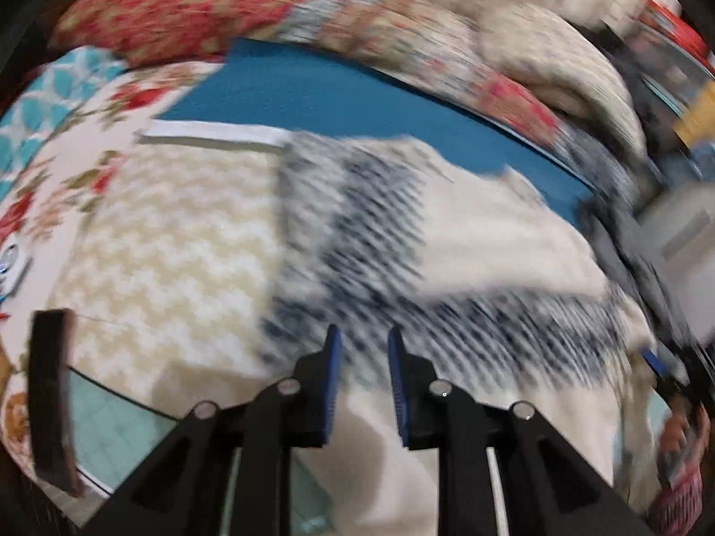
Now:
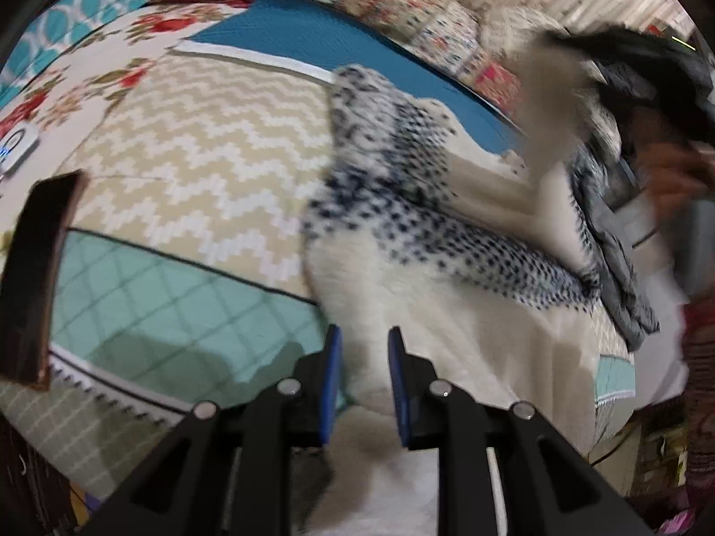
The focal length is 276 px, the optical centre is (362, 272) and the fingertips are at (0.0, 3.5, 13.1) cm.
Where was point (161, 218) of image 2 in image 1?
[137, 370]
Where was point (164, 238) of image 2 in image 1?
[142, 391]
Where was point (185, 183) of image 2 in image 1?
[149, 328]
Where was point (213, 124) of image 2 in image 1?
[174, 248]
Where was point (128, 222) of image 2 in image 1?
[113, 373]
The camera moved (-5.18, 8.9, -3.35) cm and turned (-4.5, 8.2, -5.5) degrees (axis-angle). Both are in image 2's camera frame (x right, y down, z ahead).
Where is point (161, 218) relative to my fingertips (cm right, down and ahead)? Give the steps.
In image 1: (137, 370)
Lens distortion: too large to triangulate
Depth ≈ 16.6 cm
Right of the camera ≈ -15.2 cm
Down from the camera ≈ -4.1 cm
From the fingertips = (right, down, depth) − fingertips = (-15.2, -4.1, 16.6) − (0.0, 3.5, 13.1) = (-15.2, -7.6, 3.5) cm
Would the fingertips close on that exact spot? no
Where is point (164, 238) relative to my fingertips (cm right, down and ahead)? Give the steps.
In image 1: (142, 391)
Lens distortion: too large to triangulate
Depth ≈ 16.2 cm
Right of the camera ≈ -14.4 cm
Down from the camera ≈ -2.5 cm
From the fingertips = (right, down, depth) − fingertips = (-14.4, -2.5, 16.2) − (0.0, 3.5, 13.1) = (-14.4, -6.0, 3.1) cm
Would the fingertips close on that exact spot? no
